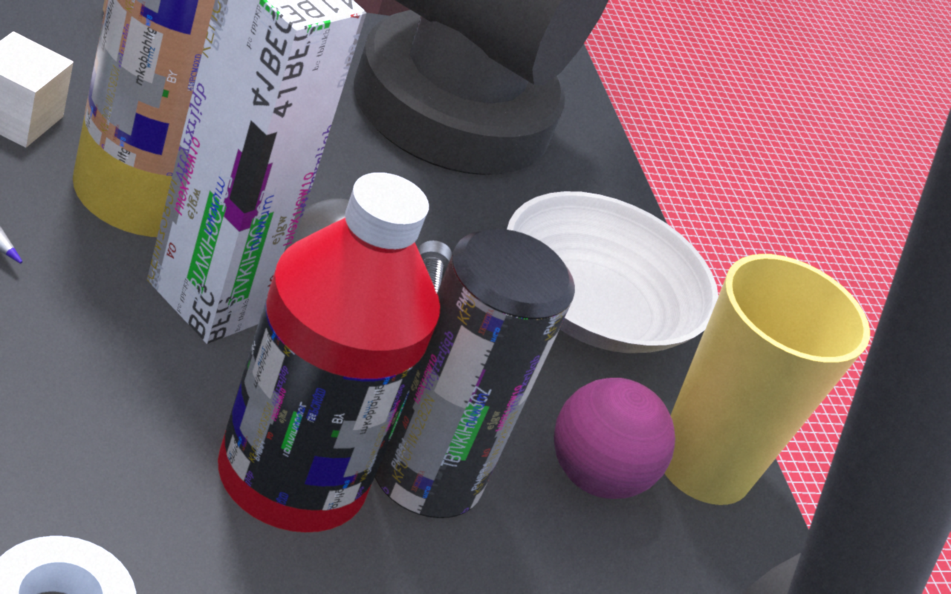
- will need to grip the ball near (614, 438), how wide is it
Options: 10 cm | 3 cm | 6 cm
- 6 cm
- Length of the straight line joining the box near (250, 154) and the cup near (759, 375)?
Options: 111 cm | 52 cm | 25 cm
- 25 cm
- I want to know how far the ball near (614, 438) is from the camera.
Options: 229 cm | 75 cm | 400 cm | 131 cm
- 75 cm
